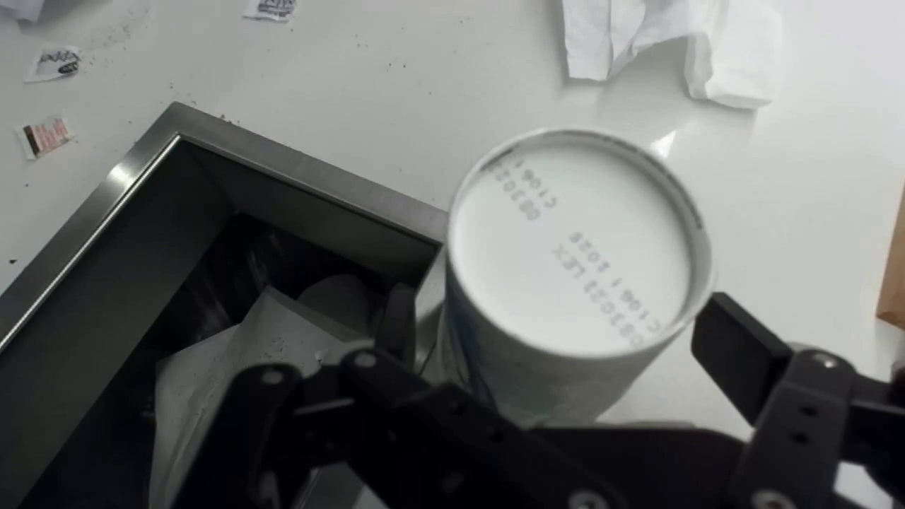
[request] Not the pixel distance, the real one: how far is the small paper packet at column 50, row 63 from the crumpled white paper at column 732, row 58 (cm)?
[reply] 38 cm.
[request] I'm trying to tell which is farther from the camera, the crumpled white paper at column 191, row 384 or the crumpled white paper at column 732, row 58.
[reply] The crumpled white paper at column 191, row 384.
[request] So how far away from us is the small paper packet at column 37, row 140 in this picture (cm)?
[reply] 27 cm.
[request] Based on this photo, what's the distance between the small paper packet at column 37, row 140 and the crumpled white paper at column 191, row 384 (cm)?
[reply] 22 cm.
